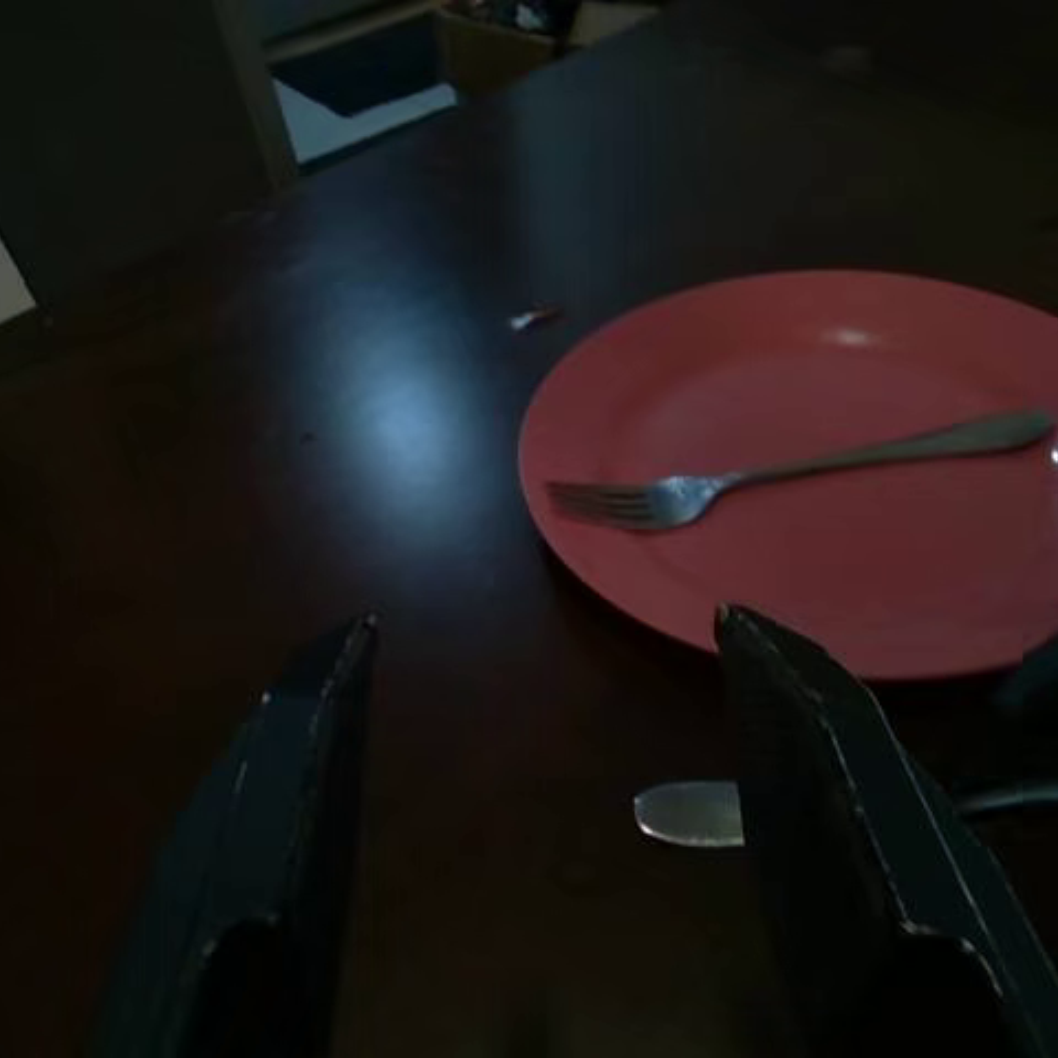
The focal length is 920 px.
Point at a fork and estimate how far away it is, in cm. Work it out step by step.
Position in the image: (790, 468)
Opposite edges: (568, 512), (1050, 438)
Size in pixels = √((1050 − 568)² + (512 − 438)²) = 488 px
Actual size ≈ 15.8 cm
Depth = focal length × actual size ÷ size in pixels = 920 × 15.8 ÷ 488 = 29.8 cm
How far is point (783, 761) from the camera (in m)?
0.09
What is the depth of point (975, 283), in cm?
37.7
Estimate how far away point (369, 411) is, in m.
0.39
